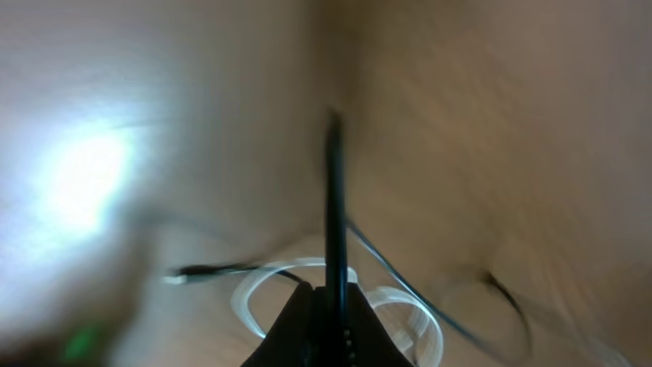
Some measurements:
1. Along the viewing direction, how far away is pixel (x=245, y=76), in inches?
Around 9.1in.
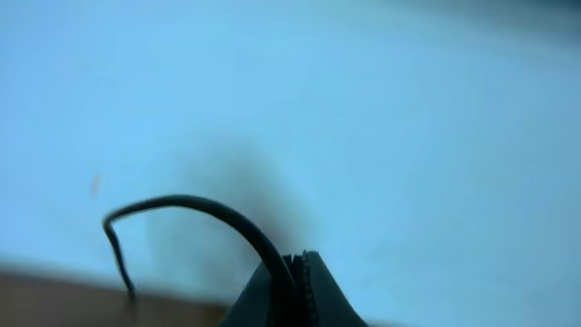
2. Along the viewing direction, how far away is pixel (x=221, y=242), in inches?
Around 11.5in.
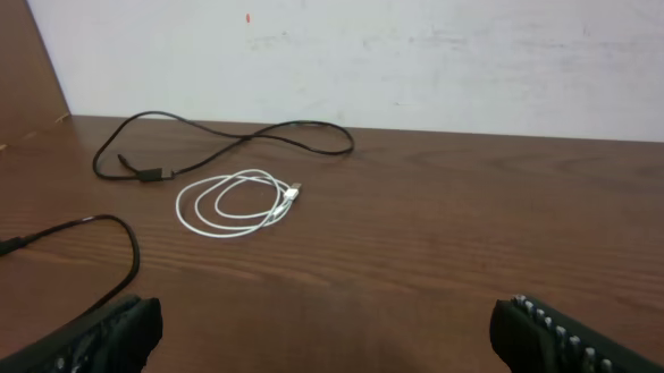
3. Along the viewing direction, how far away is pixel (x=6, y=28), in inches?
Around 21.0in.
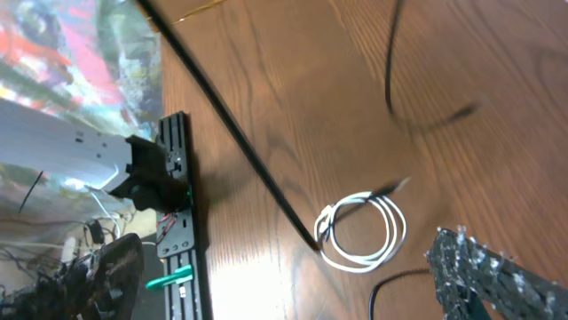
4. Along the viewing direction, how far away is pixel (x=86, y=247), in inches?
Around 63.0in.
